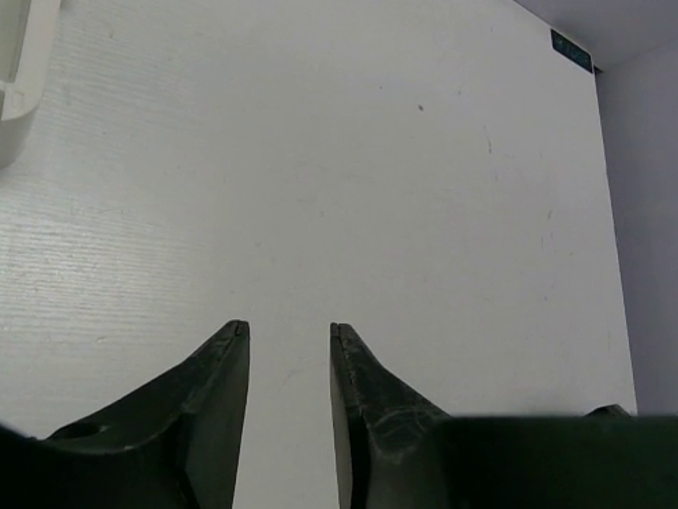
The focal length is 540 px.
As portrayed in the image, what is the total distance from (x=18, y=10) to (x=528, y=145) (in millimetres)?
559

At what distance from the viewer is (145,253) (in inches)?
13.90

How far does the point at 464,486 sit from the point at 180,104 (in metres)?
0.401

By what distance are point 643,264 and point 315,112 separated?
582 mm

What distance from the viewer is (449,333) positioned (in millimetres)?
523

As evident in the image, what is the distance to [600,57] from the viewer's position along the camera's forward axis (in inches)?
33.88

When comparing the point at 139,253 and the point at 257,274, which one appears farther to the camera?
the point at 257,274

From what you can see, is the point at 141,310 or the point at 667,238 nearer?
the point at 141,310

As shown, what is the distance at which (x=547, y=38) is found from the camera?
76.7 cm

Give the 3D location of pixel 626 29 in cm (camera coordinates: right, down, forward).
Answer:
(41.1, -32.1, 79.6)

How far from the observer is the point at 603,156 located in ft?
2.632

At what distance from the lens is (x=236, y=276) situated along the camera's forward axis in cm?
39.3

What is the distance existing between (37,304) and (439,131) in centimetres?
42.3

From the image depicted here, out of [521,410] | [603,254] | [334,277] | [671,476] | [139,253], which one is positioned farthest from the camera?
[603,254]

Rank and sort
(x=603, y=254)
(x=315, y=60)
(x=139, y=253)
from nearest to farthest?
(x=139, y=253), (x=315, y=60), (x=603, y=254)

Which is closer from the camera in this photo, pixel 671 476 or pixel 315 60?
pixel 671 476

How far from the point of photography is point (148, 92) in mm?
378

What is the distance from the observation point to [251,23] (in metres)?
0.449

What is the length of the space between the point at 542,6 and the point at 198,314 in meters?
0.649

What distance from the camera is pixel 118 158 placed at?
35.4 cm

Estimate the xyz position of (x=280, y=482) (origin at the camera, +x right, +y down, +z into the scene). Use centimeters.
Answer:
(-4.3, 16.5, 38.0)

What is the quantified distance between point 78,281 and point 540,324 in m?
0.496

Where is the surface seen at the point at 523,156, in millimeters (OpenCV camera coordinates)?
(223, -119, 667)
